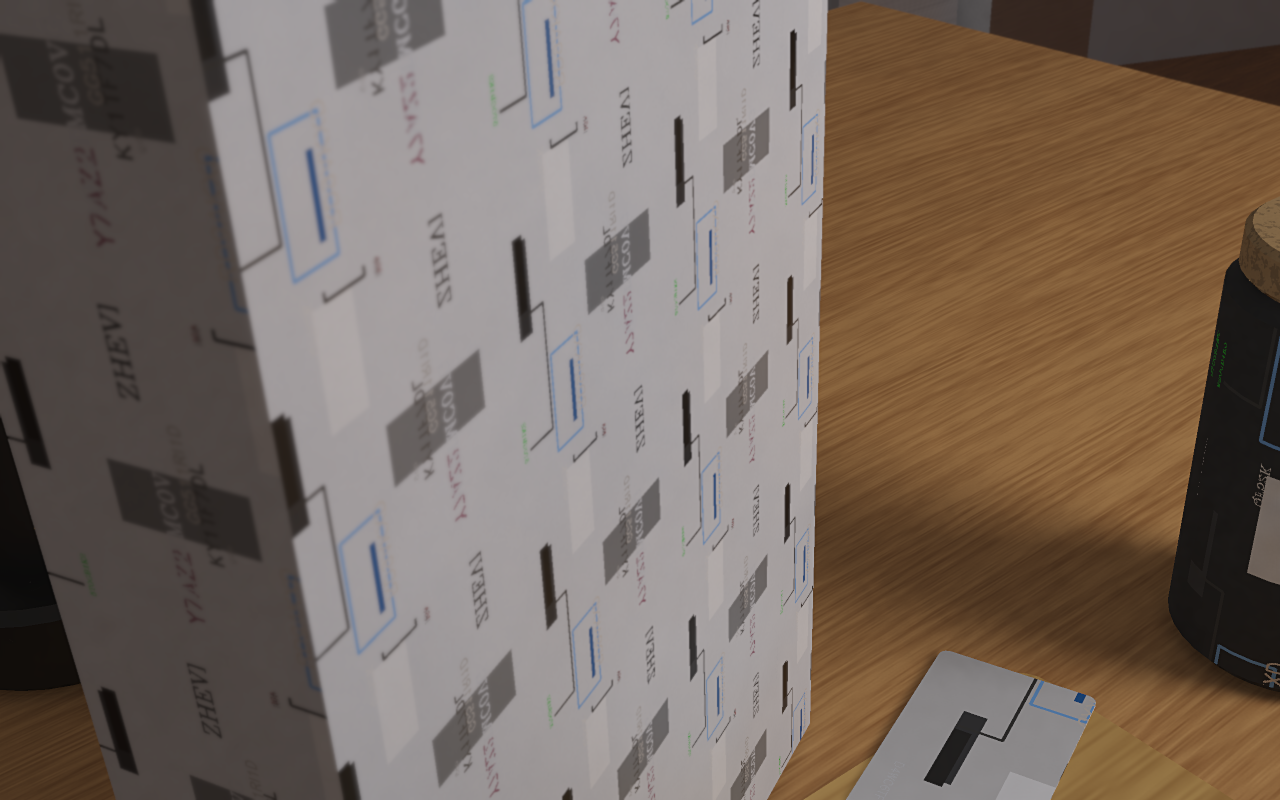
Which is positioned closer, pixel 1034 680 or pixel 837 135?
pixel 1034 680

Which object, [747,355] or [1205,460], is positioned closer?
[747,355]

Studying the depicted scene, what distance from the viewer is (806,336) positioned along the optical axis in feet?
1.310

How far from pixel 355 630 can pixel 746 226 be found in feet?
0.507

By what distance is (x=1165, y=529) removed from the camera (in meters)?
0.569

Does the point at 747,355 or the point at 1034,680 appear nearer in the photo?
the point at 747,355

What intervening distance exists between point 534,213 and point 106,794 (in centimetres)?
30.7

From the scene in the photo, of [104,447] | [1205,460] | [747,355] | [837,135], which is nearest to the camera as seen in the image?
[104,447]

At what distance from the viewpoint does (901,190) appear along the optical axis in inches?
34.29

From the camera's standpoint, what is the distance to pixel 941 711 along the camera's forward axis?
483 millimetres

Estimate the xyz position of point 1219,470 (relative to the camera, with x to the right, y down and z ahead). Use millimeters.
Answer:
(184, 22, 468)

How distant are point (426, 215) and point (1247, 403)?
0.315 metres

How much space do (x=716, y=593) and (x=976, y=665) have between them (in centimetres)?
16.5

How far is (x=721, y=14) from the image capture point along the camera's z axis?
1.005 feet

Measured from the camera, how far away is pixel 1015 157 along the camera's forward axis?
2.983ft

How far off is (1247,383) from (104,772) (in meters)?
0.380

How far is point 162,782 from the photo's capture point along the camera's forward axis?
10.06 inches

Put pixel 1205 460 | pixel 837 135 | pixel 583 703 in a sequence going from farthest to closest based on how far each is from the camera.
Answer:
pixel 837 135 → pixel 1205 460 → pixel 583 703

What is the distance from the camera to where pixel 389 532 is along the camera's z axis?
0.754 ft

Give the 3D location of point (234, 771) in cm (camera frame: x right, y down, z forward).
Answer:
(-6.7, 6.1, 24.3)

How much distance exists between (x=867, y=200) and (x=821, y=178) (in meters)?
0.486

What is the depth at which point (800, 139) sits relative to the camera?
364 mm

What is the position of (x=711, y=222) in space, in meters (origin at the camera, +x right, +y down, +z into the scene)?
(0.016, -0.039, 0.323)
